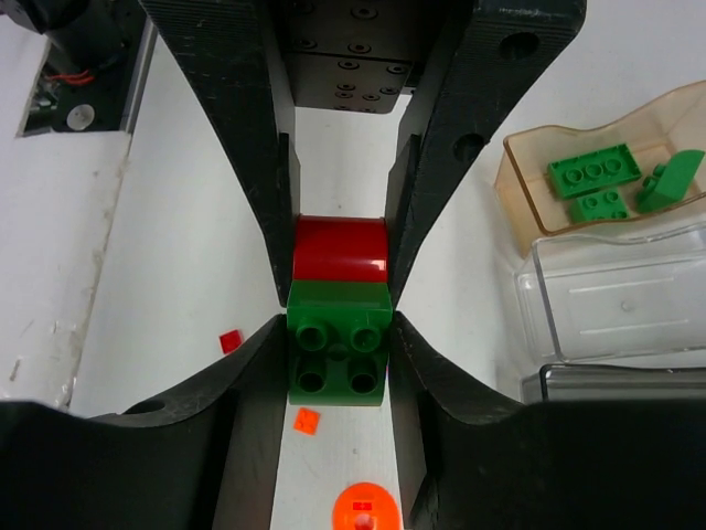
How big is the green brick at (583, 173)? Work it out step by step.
Actual span ≈ 6.7 cm
Opposite edges: (552, 182), (635, 160)
Span in pixels = √((635 - 552)² + (182 - 160)²) = 86 px
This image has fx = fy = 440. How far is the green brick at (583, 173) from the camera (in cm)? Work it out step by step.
Distance = focal length × actual span / span in pixels = 440 × 6.7 / 86 = 34.3 cm
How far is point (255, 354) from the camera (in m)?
0.104
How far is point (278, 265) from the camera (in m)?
0.151
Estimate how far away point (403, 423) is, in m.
0.097
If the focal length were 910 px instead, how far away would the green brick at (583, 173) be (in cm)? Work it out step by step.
Distance = focal length × actual span / span in pixels = 910 × 6.7 / 86 = 70.9 cm
